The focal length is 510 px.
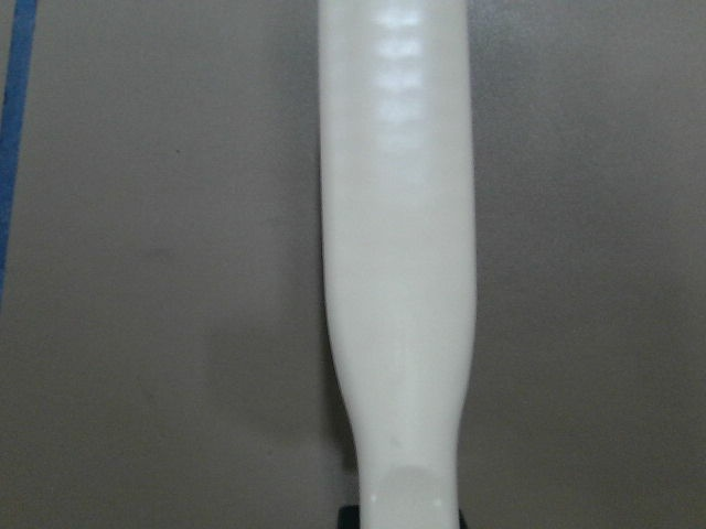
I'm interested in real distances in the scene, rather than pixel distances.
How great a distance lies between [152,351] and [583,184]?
0.179m

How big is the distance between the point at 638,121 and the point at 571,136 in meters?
0.025

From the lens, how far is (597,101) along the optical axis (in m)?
0.192

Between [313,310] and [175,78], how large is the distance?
10.9 cm

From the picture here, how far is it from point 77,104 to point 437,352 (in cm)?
18.0

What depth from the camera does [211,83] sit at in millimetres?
204

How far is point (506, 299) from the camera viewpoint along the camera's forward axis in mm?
193

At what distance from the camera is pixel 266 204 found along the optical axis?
0.660ft

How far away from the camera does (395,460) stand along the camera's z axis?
0.123m

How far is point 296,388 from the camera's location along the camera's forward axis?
7.82 inches

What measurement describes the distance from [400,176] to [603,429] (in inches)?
5.17

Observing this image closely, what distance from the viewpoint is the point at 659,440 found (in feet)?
0.615

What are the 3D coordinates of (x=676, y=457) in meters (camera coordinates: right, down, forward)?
(0.119, 0.072, 0.187)

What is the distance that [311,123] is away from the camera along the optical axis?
0.201 meters

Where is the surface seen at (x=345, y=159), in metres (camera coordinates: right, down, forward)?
(-0.002, -0.027, 0.132)

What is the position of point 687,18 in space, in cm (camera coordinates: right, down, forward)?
(12.5, -9.2, 19.0)

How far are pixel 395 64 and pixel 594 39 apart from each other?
0.107 m

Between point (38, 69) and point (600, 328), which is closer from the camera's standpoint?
point (600, 328)

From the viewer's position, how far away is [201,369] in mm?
202
